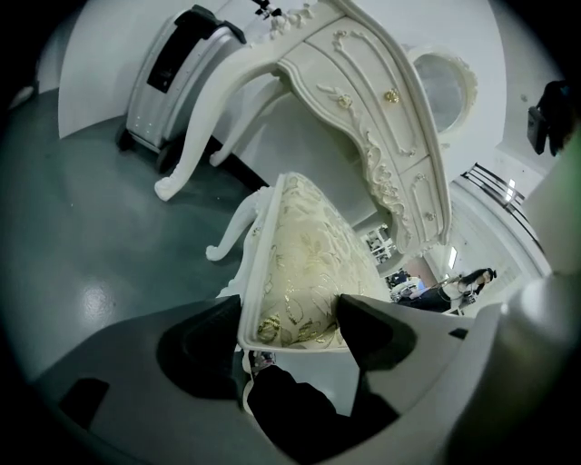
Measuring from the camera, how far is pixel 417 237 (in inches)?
16.73

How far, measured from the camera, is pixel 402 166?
29.4 cm

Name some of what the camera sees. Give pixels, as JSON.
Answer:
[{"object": "carved white table", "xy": [364, 108]}, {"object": "pale suitcase", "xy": [176, 68]}]

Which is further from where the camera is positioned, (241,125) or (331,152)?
(331,152)

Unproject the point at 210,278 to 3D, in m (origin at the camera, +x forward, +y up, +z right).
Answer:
(0.409, -0.156, -0.276)

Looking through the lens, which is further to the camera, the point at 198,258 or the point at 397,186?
the point at 198,258

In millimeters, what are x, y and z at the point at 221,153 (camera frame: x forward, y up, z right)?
(589, 398, -358)

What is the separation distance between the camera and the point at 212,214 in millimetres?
531

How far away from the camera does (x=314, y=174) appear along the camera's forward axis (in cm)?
74.9

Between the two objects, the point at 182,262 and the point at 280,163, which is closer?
the point at 182,262

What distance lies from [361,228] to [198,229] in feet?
3.038

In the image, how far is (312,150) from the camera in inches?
25.87

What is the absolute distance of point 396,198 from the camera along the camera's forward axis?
35.3 centimetres

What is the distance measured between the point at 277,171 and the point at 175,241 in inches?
23.97

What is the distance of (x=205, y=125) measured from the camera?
0.256 m

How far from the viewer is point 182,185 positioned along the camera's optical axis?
391 mm

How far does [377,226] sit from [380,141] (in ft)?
2.245

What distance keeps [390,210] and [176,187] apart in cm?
71.5
